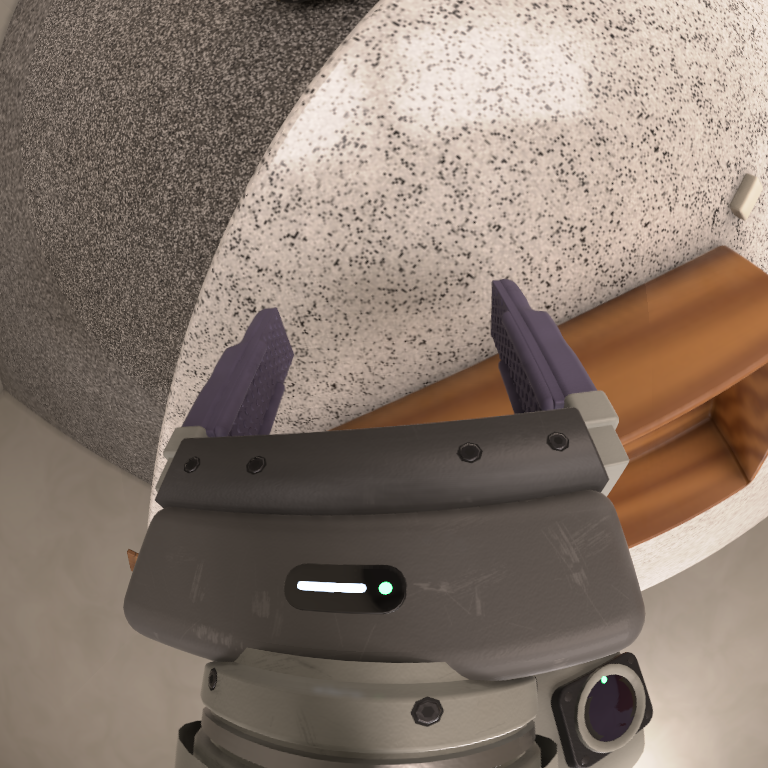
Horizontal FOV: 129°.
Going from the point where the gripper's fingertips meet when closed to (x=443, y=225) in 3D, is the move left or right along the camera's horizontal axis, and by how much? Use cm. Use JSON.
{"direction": "right", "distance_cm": 3.7}

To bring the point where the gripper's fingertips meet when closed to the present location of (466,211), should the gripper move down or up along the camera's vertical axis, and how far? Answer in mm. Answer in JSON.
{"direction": "up", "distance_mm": 80}

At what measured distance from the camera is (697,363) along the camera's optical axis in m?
0.146

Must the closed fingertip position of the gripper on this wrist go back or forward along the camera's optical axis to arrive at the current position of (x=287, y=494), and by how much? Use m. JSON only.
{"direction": "back", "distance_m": 0.090}

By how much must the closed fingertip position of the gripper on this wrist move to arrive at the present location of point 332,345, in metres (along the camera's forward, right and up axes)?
(0.116, -0.041, 0.001)

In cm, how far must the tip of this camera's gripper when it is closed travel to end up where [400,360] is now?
12.5

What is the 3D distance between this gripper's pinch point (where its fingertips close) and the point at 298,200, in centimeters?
11.1

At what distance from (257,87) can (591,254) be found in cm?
104.0

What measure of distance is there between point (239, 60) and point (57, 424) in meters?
2.752

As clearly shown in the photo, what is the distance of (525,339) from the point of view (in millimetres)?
101

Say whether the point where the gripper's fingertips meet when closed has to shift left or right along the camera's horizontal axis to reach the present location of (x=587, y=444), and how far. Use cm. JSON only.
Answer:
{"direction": "right", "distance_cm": 3.9}

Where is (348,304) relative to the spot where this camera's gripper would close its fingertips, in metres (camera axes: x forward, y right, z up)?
(0.091, -0.026, 0.028)

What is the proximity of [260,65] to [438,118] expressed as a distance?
97.7 centimetres

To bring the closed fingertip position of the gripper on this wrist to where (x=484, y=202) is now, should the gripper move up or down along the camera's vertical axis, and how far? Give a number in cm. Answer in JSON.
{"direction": "up", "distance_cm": 8.5}

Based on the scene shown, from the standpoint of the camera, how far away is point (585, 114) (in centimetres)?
13.9

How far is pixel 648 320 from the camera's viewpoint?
18.8cm

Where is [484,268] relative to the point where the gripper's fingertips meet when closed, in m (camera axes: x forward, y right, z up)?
(0.069, 0.069, 0.050)

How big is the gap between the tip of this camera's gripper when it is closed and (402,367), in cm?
13.1

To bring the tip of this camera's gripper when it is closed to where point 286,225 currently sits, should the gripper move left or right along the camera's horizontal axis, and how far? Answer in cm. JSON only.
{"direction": "left", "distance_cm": 6.5}

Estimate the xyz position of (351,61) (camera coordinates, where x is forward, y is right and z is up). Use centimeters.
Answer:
(13.1, -1.8, 18.3)
